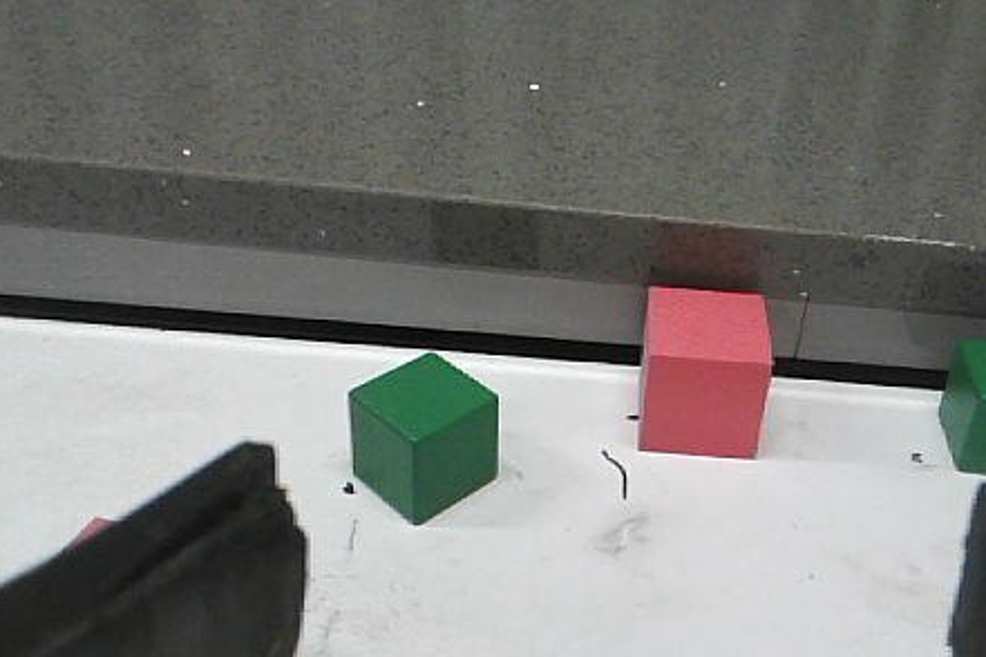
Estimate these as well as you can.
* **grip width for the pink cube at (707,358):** 0.060 m
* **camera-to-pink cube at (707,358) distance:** 0.511 m
